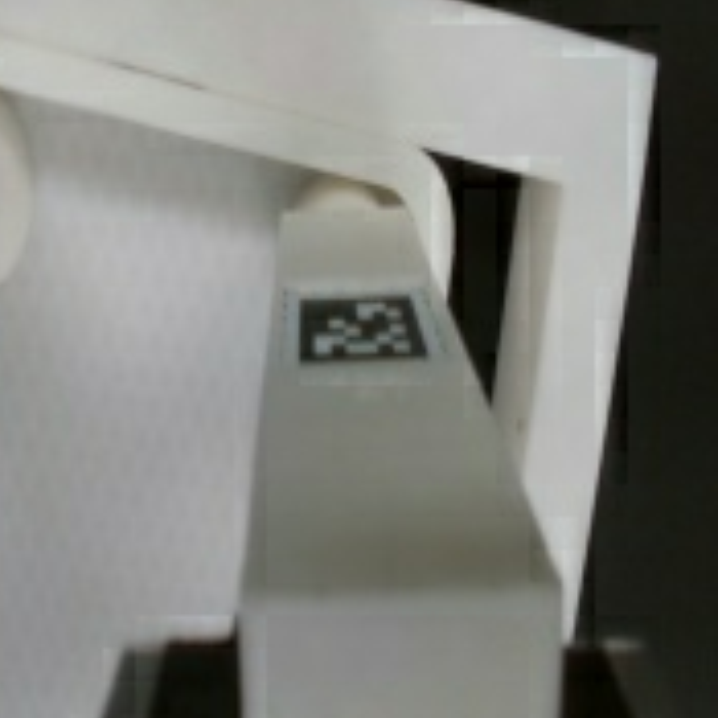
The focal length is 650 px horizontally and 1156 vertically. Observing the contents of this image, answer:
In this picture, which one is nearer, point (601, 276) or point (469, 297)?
point (601, 276)

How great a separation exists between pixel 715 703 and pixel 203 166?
19.8 centimetres

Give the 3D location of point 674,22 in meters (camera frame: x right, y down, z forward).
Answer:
(0.090, -0.054, 0.187)

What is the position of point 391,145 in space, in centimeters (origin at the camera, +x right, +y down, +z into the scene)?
(0.8, -2.9, 15.8)

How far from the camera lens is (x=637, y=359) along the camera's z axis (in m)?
0.203

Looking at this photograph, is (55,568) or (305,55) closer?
(305,55)

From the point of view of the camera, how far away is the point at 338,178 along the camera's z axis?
166 mm

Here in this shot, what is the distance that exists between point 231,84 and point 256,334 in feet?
0.162

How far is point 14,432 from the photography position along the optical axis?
187 mm

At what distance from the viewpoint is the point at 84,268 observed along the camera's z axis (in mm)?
181

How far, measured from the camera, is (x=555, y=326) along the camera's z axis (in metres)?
0.170

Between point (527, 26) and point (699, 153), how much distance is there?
71mm

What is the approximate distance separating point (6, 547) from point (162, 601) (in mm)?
47

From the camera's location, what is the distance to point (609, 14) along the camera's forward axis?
7.28 inches

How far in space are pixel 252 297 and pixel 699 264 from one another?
0.442 feet

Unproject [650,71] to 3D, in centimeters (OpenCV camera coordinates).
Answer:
(7.1, -4.0, 16.2)

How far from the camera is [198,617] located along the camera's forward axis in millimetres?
202

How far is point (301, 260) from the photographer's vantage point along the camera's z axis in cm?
12.3

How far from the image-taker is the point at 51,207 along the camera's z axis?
0.583ft

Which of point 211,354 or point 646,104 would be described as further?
point 211,354

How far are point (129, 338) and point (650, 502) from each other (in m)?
0.164
